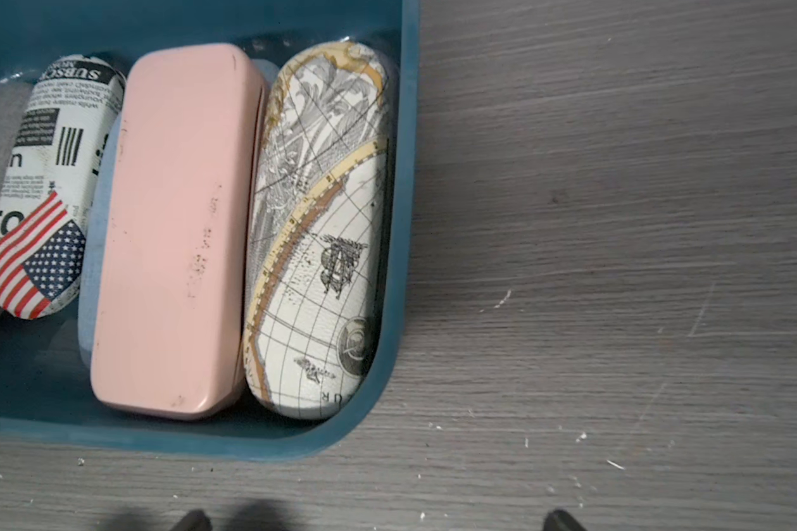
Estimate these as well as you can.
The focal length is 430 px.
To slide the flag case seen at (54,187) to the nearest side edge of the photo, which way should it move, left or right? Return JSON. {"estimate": "left"}
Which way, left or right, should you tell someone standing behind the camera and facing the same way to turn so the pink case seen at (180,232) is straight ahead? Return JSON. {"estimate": "left"}
